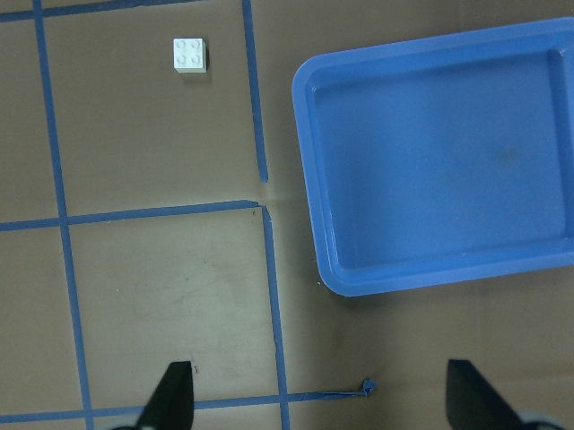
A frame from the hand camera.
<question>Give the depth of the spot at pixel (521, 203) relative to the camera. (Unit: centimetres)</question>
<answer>48.4 cm</answer>
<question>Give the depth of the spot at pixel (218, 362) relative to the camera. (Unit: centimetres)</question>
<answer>50.5 cm</answer>
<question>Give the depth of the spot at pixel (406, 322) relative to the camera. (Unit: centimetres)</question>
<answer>49.8 cm</answer>
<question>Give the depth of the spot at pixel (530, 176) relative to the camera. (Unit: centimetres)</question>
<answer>48.1 cm</answer>
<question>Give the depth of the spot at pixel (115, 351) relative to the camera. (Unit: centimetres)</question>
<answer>50.7 cm</answer>
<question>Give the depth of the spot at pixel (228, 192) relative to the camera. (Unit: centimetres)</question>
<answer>49.3 cm</answer>
